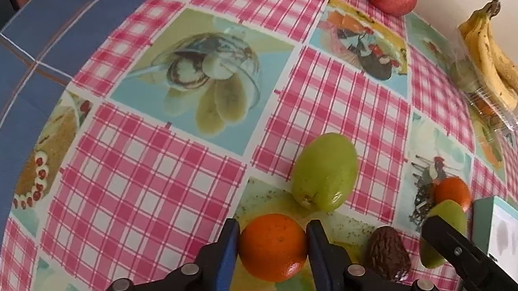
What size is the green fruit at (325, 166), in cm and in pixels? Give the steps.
Physical size ≈ 4.6 cm
Opposite edges: (317, 208), (332, 133)
Size in the image = √((332 - 317)² + (208 - 133)²) = 76 px
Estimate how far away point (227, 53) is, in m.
0.17
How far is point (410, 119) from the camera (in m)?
0.20
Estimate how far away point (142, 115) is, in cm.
14.6
